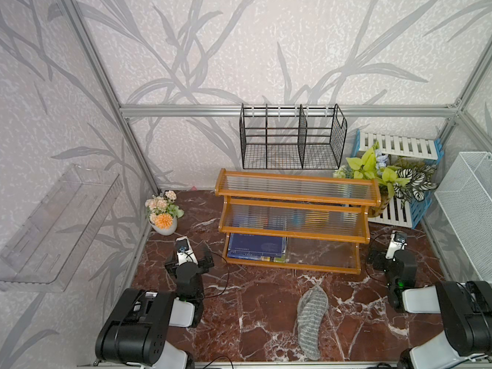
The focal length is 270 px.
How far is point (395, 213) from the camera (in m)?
1.127
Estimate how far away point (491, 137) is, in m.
0.847
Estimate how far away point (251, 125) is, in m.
1.029
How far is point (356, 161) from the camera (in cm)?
94.4
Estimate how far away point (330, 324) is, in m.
0.859
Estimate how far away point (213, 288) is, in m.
0.935
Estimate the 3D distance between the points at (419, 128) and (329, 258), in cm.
60.8
